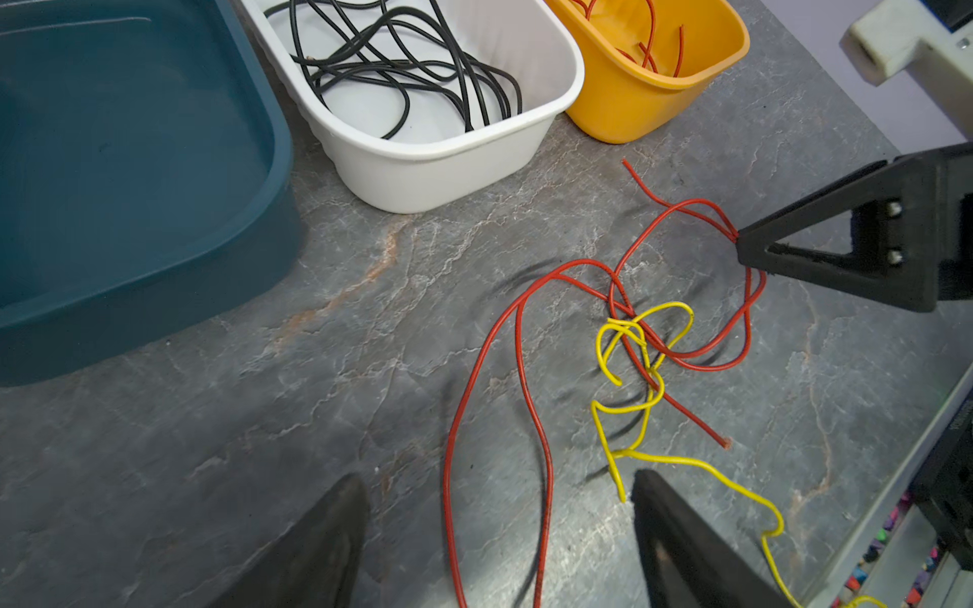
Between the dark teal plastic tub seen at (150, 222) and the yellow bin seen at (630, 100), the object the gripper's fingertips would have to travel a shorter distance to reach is the dark teal plastic tub.
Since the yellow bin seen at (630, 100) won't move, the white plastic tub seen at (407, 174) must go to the right in the image to meet it.
